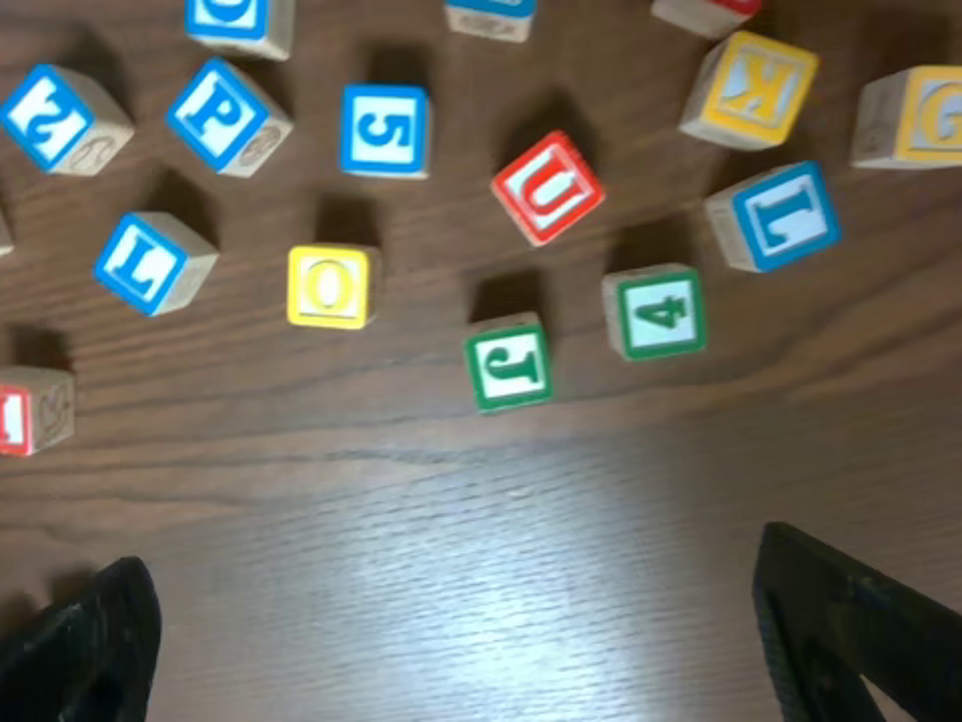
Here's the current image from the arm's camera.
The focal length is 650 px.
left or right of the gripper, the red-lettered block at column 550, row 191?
right
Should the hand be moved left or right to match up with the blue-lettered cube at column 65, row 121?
left
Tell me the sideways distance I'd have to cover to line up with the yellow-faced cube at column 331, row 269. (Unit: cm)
4.0 left
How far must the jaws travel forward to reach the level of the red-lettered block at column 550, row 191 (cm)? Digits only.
16.6
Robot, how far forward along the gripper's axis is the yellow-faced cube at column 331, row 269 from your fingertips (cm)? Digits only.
16.6
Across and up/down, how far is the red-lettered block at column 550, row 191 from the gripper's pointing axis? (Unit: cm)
4.1 right, 2.8 up
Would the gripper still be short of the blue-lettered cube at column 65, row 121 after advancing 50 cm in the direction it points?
No
